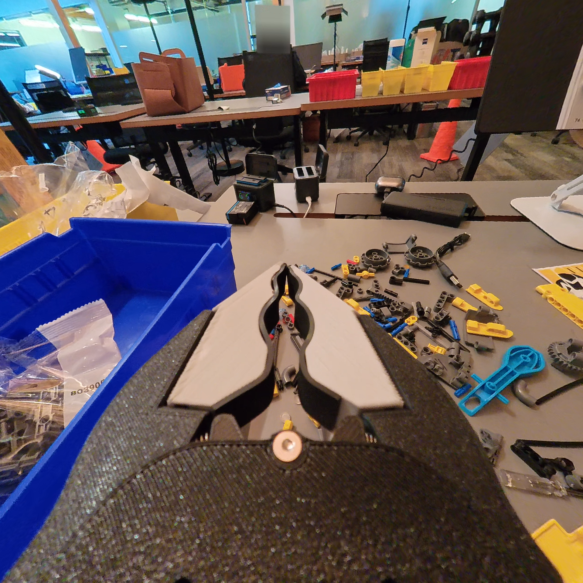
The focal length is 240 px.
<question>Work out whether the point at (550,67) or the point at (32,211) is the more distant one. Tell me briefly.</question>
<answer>I think the point at (32,211).</answer>
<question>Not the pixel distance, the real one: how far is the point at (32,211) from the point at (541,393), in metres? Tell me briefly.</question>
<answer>I get 0.696 m.</answer>
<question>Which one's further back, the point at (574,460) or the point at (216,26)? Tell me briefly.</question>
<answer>The point at (216,26) lies farther out.</answer>
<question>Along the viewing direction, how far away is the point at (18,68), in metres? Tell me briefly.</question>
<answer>It's about 4.116 m away.</answer>
